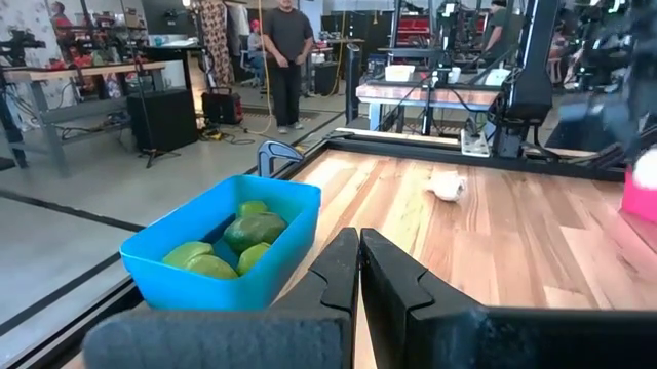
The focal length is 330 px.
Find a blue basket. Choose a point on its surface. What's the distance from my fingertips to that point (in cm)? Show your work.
Where the fingertips would meet: at (361, 245), depth ≈ 11.0 cm
Blue basket: at (175, 288), depth ≈ 26.6 cm
Forward = object depth - fingertip depth = 26.6 - 11.0 = 15.6 cm
Right of the fingertips ≈ -13.5 cm
Down from the fingertips ≈ 6.3 cm
Total distance = sqrt(forward^2 + right^2 + down^2) = sqrt(15.6^2 + (-13.5)^2 + 6.3^2) = 21.6 cm
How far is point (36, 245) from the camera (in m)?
1.889
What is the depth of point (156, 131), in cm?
337.6
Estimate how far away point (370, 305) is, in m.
0.086
